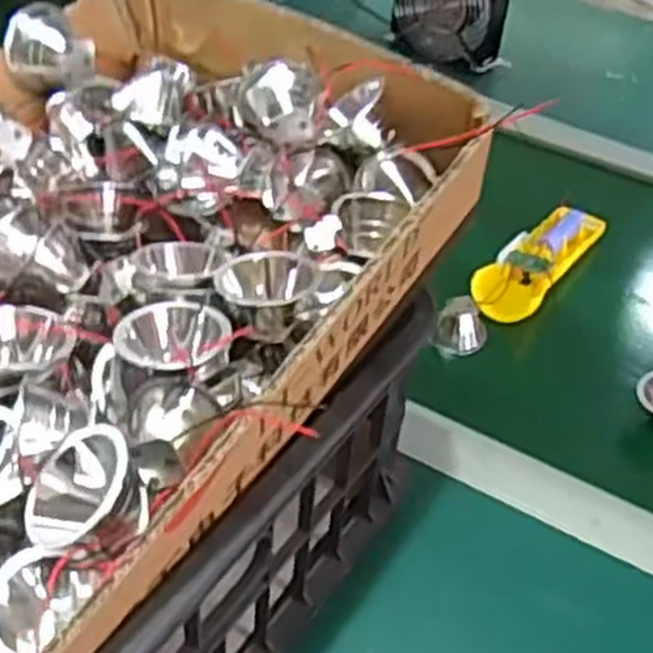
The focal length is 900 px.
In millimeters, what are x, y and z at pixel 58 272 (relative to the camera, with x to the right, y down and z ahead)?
(-119, -23, 408)

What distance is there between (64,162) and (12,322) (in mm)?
109

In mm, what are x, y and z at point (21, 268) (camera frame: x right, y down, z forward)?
(-131, -24, 398)

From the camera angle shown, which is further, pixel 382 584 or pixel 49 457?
pixel 382 584

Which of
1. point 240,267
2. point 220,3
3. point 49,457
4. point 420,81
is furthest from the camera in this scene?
point 220,3

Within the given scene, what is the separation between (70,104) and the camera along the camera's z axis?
462 mm

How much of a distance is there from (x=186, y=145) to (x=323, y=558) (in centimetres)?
22.2

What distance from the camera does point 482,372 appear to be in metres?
0.656

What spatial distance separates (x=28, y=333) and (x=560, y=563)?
0.303m

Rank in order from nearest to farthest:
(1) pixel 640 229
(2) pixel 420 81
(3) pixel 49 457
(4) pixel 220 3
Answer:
(3) pixel 49 457
(2) pixel 420 81
(4) pixel 220 3
(1) pixel 640 229

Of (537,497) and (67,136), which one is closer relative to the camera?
(67,136)

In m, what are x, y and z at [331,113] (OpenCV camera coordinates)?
(0.003, -0.103, 0.442)

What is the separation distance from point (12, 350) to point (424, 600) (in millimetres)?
247

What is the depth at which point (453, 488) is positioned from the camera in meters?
0.521

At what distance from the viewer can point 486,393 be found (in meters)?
0.657

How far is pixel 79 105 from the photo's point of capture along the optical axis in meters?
0.466

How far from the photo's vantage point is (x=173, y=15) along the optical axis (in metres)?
0.497

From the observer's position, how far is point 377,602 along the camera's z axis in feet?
1.542

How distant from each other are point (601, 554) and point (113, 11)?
0.397 meters

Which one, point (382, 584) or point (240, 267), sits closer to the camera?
point (240, 267)

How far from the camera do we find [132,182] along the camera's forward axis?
43.8 cm

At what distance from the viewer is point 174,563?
32.4cm

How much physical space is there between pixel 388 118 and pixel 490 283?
0.247 metres
